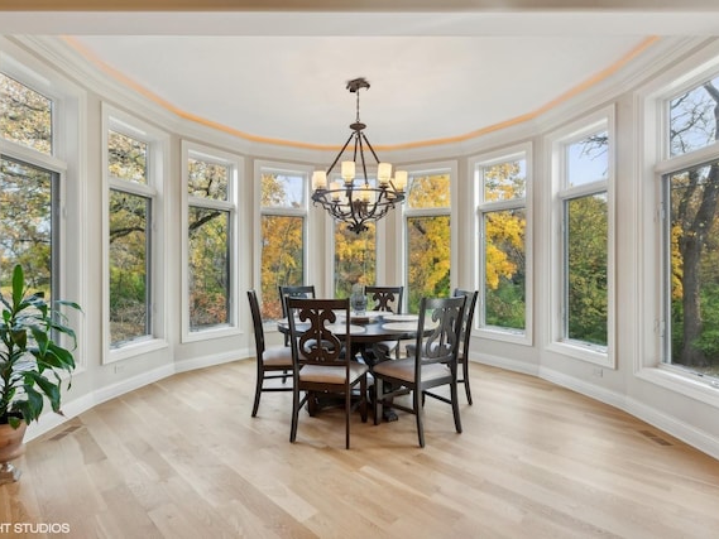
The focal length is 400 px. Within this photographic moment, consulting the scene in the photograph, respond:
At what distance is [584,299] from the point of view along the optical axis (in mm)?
3793

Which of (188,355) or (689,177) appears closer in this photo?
(689,177)

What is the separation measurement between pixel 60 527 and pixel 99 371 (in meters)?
1.90

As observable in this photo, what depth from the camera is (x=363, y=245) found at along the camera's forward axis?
5.50 metres

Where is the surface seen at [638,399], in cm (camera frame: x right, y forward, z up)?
(218, 307, -102)

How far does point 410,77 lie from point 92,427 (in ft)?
12.0

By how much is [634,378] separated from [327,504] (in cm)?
260

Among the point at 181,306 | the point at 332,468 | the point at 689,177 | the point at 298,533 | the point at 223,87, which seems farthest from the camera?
the point at 181,306

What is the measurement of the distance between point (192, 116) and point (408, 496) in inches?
165

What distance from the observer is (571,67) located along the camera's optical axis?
320cm

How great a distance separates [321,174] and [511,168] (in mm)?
2478

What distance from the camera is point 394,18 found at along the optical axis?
6.78 feet

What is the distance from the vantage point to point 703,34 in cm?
217

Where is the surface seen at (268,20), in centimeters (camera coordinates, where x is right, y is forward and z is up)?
(-47, 210, 129)

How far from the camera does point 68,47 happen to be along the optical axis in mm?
2987

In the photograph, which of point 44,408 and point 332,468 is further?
point 44,408

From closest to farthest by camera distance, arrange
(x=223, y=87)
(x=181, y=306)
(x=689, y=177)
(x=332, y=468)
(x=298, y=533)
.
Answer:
(x=298, y=533), (x=332, y=468), (x=689, y=177), (x=223, y=87), (x=181, y=306)

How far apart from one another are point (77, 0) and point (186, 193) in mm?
2541

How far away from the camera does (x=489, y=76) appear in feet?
11.0

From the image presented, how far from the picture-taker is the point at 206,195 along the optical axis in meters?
4.82

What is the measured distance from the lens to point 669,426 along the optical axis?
2759 mm

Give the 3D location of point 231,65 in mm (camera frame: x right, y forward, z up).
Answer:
(-999, 3181, 1609)

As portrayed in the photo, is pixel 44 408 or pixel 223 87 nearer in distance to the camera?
pixel 44 408
